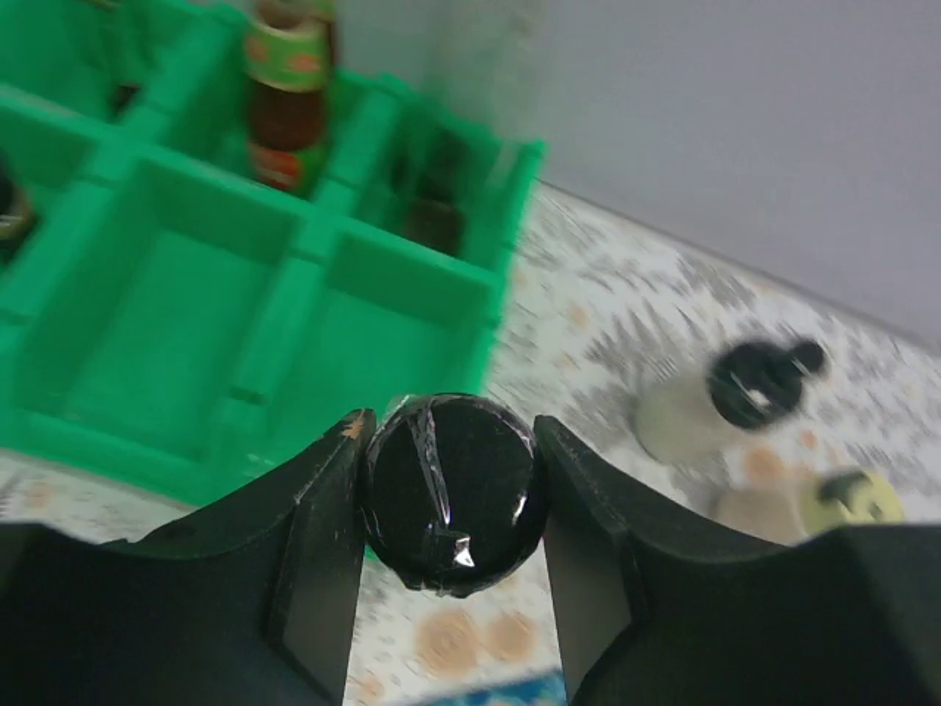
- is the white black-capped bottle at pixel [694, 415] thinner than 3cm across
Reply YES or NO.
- NO
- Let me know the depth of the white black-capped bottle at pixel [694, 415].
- The white black-capped bottle at pixel [694, 415] sits about 0.378m away.
